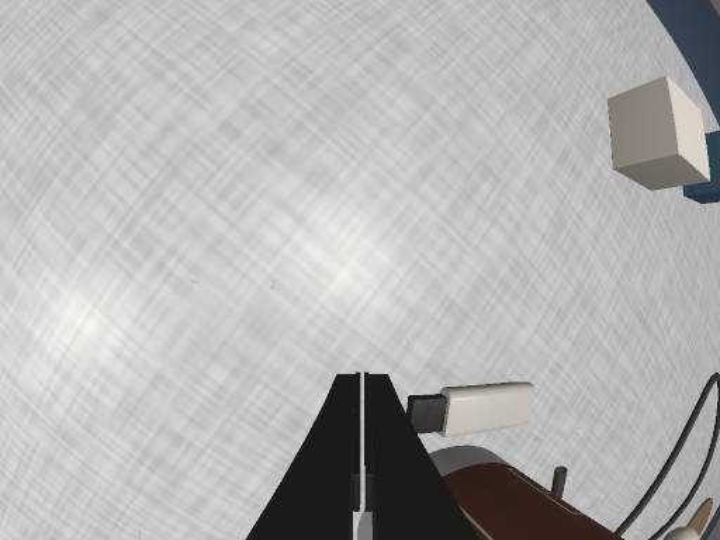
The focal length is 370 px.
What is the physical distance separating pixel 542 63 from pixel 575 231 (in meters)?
0.074

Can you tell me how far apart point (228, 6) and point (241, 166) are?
59mm

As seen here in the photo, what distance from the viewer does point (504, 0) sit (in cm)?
12.5

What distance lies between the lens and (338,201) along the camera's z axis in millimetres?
106

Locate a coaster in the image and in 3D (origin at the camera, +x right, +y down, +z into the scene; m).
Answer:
(698, 512), at (0.355, 0.254, 0.207)

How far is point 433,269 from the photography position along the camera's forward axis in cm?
11.4

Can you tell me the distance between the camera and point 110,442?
0.086 metres

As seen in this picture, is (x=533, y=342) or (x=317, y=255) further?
(x=533, y=342)

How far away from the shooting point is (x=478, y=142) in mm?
119

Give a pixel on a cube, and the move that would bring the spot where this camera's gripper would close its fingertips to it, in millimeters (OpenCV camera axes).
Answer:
(658,137), offset (127, -91, 9)

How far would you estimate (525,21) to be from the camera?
0.420 ft

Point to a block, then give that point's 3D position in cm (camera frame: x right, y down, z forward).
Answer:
[712, 187], at (20.8, -4.9, 14.3)

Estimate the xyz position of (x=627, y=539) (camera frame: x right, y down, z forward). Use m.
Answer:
(0.192, 0.193, 0.164)

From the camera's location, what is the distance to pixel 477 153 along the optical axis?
11.9 centimetres

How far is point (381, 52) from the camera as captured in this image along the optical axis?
0.359 feet

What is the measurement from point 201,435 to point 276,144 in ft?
0.290

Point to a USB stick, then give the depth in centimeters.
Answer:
(471, 408), 11.0 centimeters

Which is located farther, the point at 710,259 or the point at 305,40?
the point at 710,259

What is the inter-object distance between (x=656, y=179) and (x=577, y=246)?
0.213 ft

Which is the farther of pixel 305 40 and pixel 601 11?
pixel 601 11

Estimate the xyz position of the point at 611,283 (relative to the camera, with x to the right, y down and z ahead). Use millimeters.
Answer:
(113, 6, 140)
